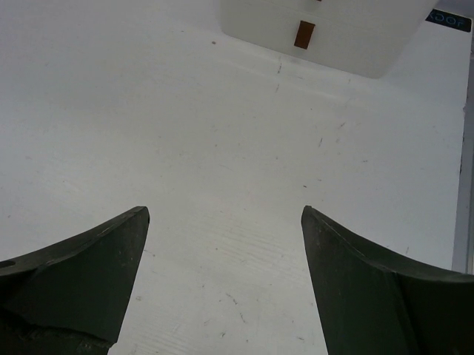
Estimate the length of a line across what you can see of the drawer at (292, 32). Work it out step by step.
Real span: about 25.3 cm
Edge pixels: (221, 14), (395, 59)
Apparent span = sqrt((395 - 221)^2 + (59 - 14)^2) = 180 px
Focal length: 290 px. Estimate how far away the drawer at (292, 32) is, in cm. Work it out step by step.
Distance from the camera = focal length * real span / apparent span = 290 * 25.3 / 180 = 40.8 cm
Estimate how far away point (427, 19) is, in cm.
47.8
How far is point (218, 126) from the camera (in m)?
0.396
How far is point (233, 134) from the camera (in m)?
0.392
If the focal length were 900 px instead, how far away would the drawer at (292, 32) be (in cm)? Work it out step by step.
Distance from the camera = focal length * real span / apparent span = 900 * 25.3 / 180 = 126.5 cm
